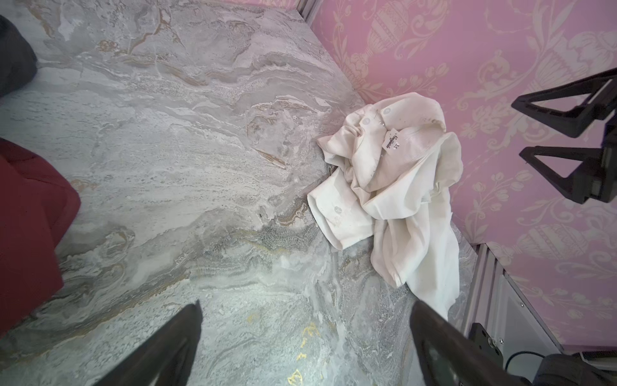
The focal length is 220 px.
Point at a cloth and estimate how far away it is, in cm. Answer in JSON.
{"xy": [400, 200], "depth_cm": 30.6}
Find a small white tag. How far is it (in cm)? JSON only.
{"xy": [391, 142], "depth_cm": 33.2}
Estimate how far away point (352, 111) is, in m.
0.481
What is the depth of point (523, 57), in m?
0.379
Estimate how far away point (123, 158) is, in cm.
22.7
